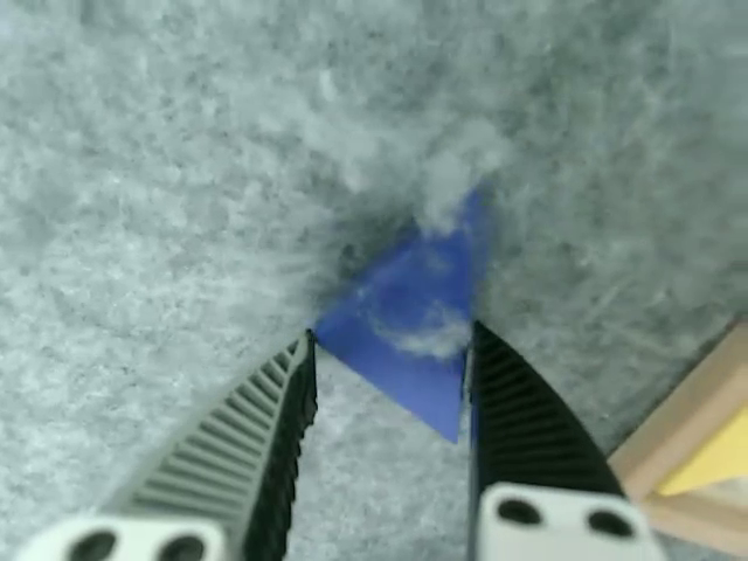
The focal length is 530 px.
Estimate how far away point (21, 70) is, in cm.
9.2
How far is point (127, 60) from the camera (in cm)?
9.1
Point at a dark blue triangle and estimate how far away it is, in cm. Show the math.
Location: (409, 314)
Endpoints: (380, 389), (486, 245)
Span in the image = √((486 − 380)² + (389 − 245)²) = 179 px
Real span ≈ 4.0 cm
Distance from the camera = focal length × real span / span in the image = 530 × 4.0 / 179 = 11.8 cm
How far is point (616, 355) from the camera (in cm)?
12.1
